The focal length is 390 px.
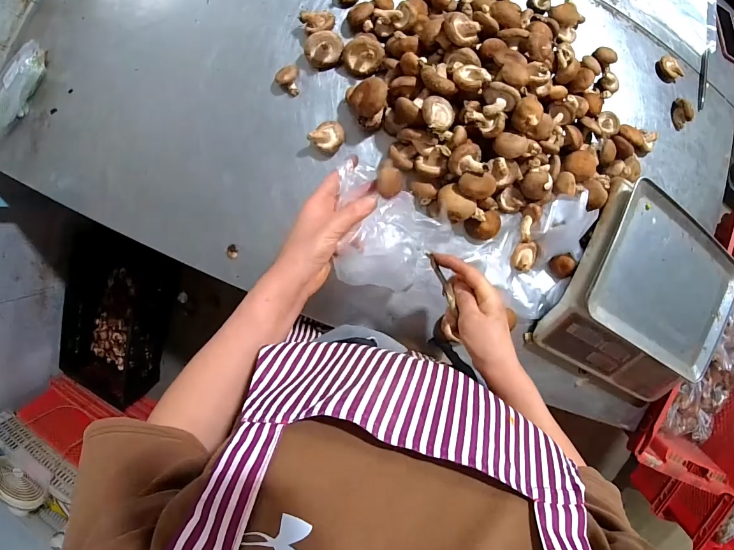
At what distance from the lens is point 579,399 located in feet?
2.05

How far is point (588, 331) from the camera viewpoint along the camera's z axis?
1.801 feet

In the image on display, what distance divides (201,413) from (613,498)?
43.9cm

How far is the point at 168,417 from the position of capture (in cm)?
34.3

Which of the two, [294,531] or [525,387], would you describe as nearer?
[294,531]

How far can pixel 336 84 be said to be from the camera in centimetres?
58.1

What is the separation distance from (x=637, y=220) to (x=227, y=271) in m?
0.65

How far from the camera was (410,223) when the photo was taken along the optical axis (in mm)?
496

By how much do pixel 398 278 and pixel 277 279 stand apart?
192mm

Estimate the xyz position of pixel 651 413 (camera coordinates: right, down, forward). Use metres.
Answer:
(0.599, 0.292, 0.629)

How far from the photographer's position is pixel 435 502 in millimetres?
210

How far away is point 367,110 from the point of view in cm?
52.1

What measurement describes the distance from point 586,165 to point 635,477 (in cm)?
162.3

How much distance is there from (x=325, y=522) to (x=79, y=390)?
155.4 cm

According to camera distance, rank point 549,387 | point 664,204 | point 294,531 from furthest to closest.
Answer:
point 549,387 → point 664,204 → point 294,531

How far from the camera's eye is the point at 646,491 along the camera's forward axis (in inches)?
47.15

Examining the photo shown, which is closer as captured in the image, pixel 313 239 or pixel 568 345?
pixel 313 239

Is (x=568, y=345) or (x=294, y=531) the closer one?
(x=294, y=531)

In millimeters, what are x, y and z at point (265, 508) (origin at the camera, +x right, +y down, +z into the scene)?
(-61, 133, 191)

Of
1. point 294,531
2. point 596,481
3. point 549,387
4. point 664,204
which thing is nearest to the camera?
point 294,531

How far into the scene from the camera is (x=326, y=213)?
41.2 centimetres

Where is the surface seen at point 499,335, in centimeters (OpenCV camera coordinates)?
(14.4, 6.5, 40.8)

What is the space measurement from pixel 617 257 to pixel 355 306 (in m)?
0.43
